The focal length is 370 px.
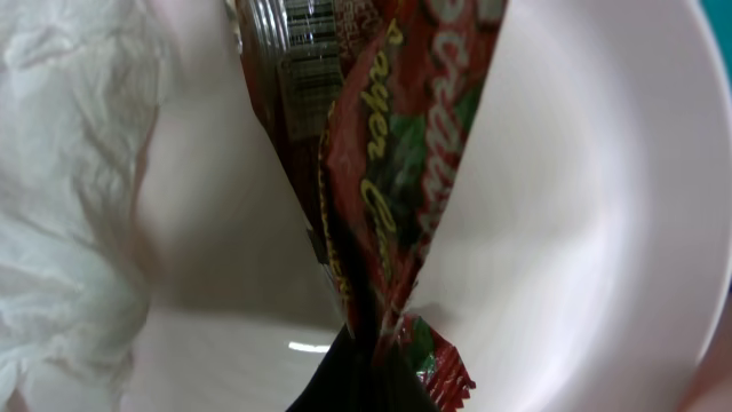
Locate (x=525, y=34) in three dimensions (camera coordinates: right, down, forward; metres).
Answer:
(0.035, -0.038, 0.081)

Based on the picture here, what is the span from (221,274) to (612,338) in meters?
0.108

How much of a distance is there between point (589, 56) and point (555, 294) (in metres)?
0.063

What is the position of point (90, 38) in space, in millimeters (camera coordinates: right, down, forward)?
(-56, -34, 74)

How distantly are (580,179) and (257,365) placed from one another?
0.100m

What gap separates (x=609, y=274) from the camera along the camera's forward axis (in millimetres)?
101

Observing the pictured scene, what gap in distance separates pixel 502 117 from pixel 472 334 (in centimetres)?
6.1

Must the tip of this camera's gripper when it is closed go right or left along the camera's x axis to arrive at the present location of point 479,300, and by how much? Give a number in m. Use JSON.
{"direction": "right", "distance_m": 0.033}

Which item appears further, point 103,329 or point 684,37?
point 103,329

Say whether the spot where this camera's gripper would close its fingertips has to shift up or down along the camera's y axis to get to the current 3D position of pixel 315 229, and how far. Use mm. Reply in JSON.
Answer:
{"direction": "up", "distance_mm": 28}

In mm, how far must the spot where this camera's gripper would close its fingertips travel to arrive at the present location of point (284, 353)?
25

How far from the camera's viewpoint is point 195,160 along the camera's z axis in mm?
88

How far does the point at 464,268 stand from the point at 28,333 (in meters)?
0.111

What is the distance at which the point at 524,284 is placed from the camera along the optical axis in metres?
0.104

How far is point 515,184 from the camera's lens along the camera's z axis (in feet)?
0.315

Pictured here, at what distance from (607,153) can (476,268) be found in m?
0.043

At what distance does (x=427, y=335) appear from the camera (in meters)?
0.103

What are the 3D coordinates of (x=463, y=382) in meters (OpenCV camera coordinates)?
(0.028, 0.052, 0.109)

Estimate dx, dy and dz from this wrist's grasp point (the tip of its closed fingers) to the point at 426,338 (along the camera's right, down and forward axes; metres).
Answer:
(0.017, 0.002, 0.007)

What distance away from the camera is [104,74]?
0.254ft

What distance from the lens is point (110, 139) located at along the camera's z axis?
0.272 feet

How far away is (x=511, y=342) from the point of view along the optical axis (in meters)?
0.108

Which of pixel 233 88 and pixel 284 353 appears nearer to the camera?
pixel 233 88

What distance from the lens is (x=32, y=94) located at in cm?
7.5
